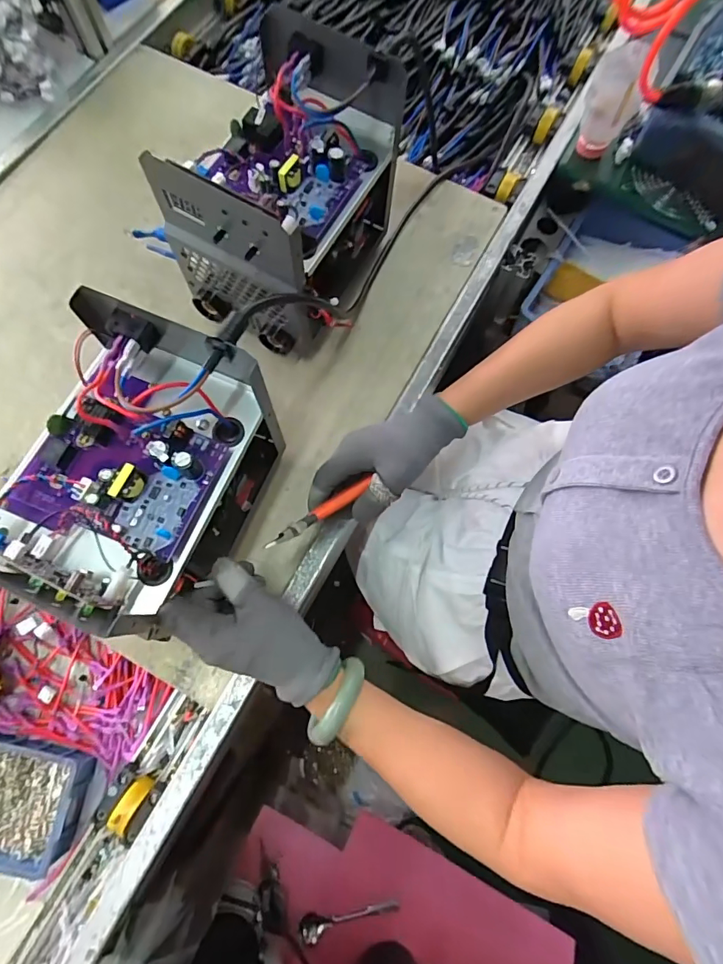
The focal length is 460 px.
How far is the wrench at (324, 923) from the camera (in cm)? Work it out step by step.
Edges: (301, 940), (394, 901)
Physical size across the line of sight ≈ 15.7 cm
Size in the image = √((394 - 301)² + (940 - 901)²) = 101 px
Depth = focal length × physical size / size in the image = 460 × 15.7 / 101 = 71.5 cm
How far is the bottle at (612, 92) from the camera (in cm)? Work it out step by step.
Edges: (626, 41), (600, 157)
Physical size across the line of sight ≈ 15.0 cm
Size in the image = √((626 - 600)² + (157 - 41)²) = 119 px
Depth = focal length × physical size / size in the image = 460 × 15.0 / 119 = 58.0 cm
